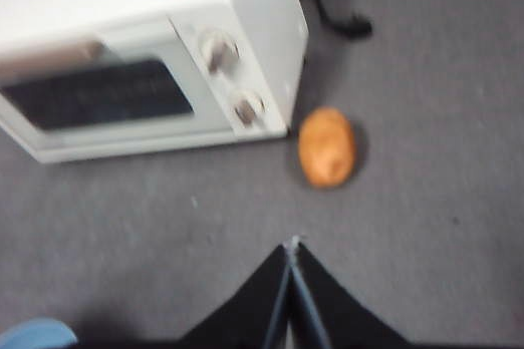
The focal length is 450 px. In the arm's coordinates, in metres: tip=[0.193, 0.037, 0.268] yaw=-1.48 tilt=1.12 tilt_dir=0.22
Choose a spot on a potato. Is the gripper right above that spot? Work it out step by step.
Potato: pixel (326, 146)
Spot straight below the gripper: below the picture
Error right in the picture ~ -0.018 m
Error up in the picture ~ 0.247 m
Picture right, in the arm's axes = (cos(yaw), sin(yaw)) = (cos(-1.48), sin(-1.48)) = (0.091, -0.996)
Picture up, in the arm's axes = (-sin(yaw), cos(yaw)) = (0.996, 0.091)
Move = error right * picture right + error up * picture up = -0.018 * (0.091, -0.996) + 0.247 * (0.996, 0.091) = (0.244, 0.040) m
Goal = tip + move = (0.193, 0.037) + (0.244, 0.040) = (0.437, 0.077) m
Length of the move = sqrt(0.244**2 + 0.040**2) = 0.247 m
Lined up (within 0.02 m)? 0.247 >= 0.02, so no
